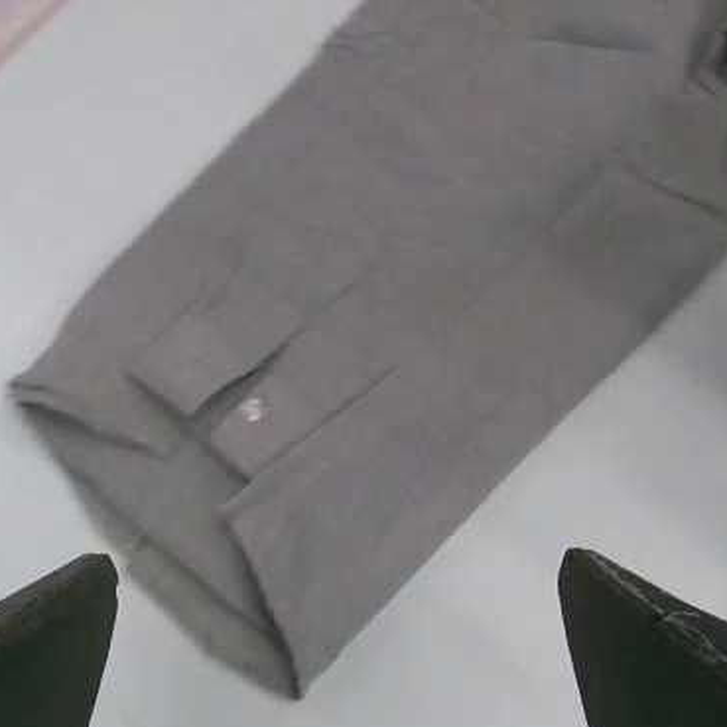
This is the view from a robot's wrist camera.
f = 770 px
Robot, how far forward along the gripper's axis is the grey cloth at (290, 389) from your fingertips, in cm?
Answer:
20.3 centimeters forward.
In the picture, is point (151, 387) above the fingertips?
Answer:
Yes.
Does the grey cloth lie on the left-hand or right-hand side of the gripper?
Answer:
Should be left.
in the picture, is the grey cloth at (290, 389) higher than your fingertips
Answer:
Yes.
